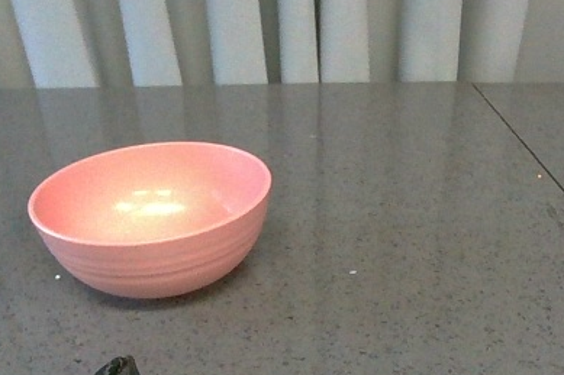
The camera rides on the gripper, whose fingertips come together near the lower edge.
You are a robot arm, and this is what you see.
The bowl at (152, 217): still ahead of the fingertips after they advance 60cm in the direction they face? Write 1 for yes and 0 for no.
0

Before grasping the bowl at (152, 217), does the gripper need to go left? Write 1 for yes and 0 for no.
1

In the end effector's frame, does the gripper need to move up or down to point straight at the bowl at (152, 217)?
down

